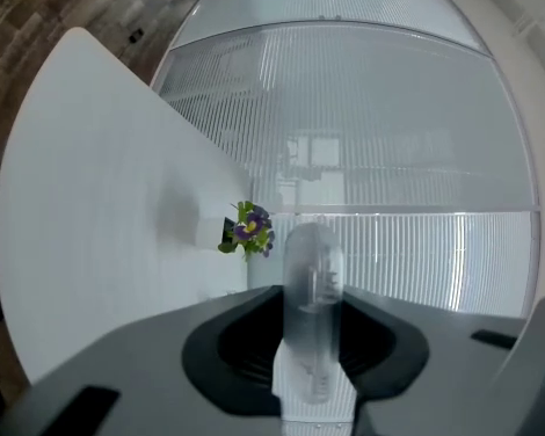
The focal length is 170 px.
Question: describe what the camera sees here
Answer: A wrist or gripper camera looks past a translucent gripper at a white table holding a small potted plant with purple flowers, with ribbed translucent panels behind and a wood-look floor in the corner.

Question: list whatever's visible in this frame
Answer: A white table, a small potted plant with purple flowers, ribbed translucent panels, a wood-look floor and parts of the gripper.

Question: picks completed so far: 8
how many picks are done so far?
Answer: 8 picks are done so far.

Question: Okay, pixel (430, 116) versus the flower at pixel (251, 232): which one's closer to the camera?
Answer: flower at pixel (251, 232)

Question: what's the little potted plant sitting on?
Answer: It's sitting on a white table.

